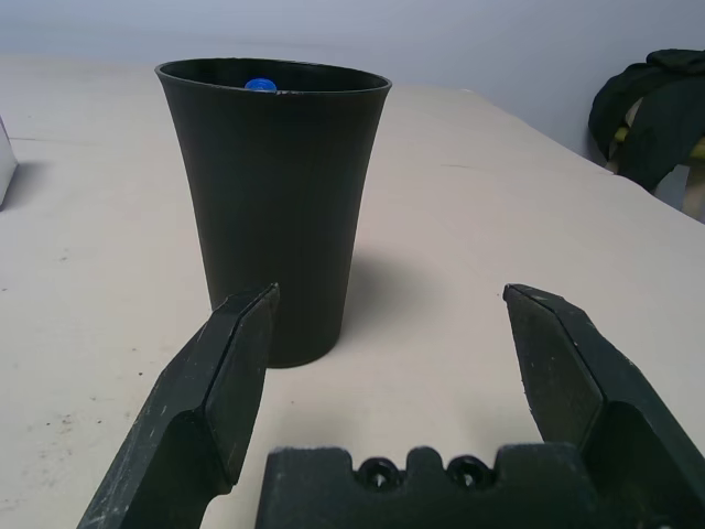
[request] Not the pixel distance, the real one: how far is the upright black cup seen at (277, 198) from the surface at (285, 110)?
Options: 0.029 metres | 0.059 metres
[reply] 0.029 metres
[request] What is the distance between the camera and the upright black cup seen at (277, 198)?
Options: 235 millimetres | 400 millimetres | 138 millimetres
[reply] 138 millimetres
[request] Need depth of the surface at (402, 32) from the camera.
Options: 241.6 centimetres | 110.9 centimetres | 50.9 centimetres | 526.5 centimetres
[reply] 110.9 centimetres
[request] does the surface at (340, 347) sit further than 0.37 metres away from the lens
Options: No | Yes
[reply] No
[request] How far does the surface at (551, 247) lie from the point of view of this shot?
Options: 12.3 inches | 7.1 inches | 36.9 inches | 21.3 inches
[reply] 12.3 inches
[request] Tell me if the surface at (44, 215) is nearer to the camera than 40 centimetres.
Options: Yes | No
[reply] Yes
